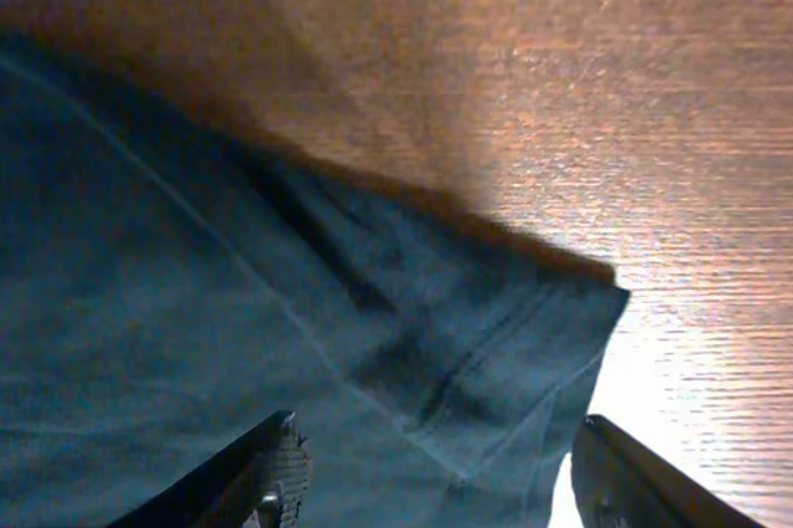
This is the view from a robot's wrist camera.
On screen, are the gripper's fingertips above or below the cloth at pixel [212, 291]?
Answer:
below
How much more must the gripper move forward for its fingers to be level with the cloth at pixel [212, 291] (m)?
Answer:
0.041 m
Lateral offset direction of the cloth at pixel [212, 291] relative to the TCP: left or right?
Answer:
left
